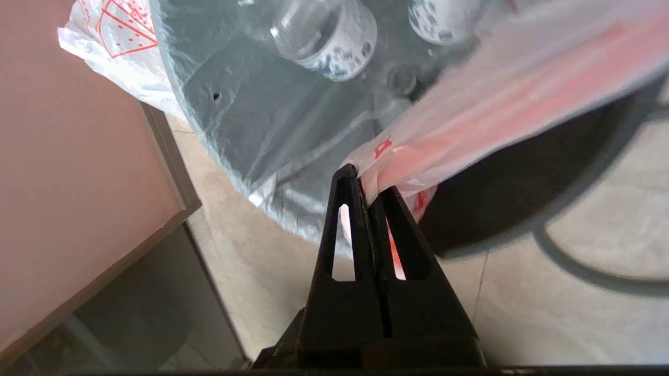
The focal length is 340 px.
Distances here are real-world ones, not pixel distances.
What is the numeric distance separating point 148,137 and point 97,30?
21.8 centimetres

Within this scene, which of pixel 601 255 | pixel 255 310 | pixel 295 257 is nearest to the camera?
pixel 601 255

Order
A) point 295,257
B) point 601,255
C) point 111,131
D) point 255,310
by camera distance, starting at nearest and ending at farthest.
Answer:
point 601,255, point 111,131, point 295,257, point 255,310

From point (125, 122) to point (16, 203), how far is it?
204 mm

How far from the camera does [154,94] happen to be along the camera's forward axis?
529mm

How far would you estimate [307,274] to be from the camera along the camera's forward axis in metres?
0.776

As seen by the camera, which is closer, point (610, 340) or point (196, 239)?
point (610, 340)

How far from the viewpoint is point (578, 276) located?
472mm

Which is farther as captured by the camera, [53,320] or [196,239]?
[196,239]

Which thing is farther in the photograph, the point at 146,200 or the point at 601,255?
the point at 146,200

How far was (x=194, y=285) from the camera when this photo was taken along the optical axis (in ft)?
3.302

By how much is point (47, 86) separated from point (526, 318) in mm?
836

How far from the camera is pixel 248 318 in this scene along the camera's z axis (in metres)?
1.057

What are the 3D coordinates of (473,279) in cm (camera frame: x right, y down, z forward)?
(23.5, 15.3, 56.4)

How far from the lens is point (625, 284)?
17.67 inches

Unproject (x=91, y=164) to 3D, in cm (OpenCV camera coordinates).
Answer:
(-41.1, -4.2, 56.5)

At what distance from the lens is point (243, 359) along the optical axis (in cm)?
128.2

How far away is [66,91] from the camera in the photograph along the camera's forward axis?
0.518 m

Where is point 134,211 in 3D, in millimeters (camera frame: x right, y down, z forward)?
(-388, 44, 649)

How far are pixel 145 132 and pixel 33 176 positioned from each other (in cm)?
19.1

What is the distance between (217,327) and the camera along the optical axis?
1135mm

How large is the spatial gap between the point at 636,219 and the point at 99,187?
2.622ft

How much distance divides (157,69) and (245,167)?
37.9 centimetres
